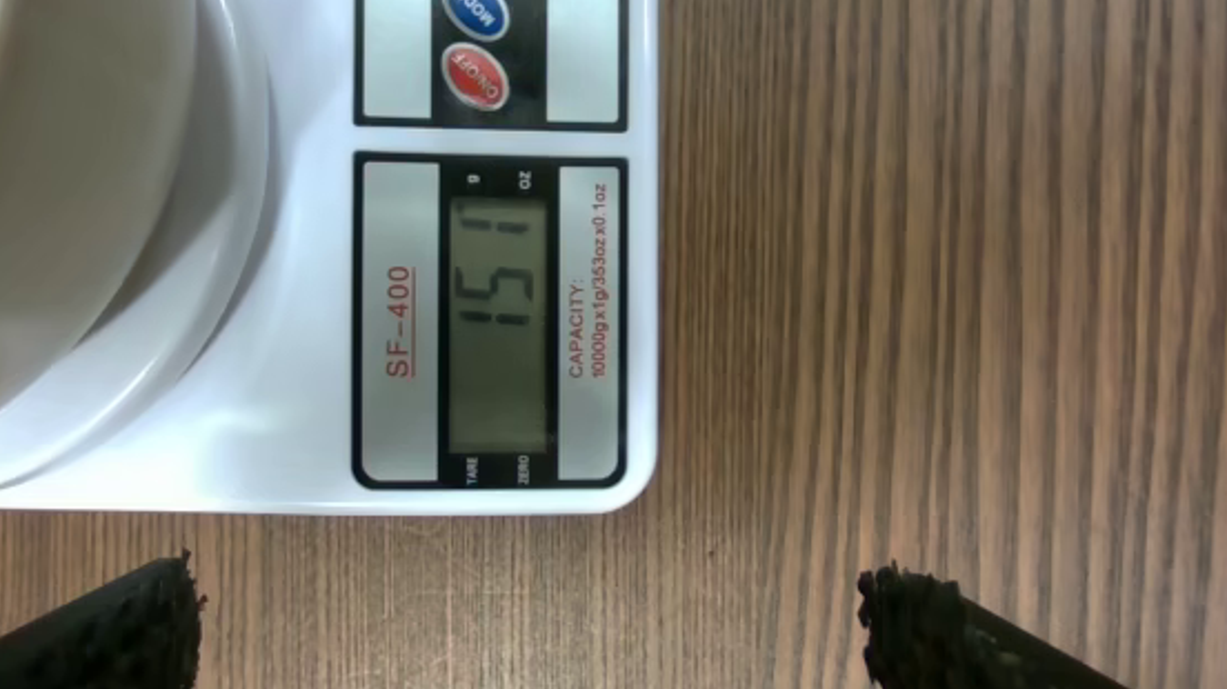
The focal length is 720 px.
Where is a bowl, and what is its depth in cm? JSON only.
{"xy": [3, 265], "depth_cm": 7.8}
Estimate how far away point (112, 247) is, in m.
0.088
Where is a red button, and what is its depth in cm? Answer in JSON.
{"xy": [476, 78], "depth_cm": 14.7}
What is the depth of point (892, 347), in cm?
16.4
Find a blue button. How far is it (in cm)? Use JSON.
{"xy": [476, 10], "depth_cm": 14.8}
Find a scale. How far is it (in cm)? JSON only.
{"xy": [367, 350], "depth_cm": 14.5}
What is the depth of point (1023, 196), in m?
0.163
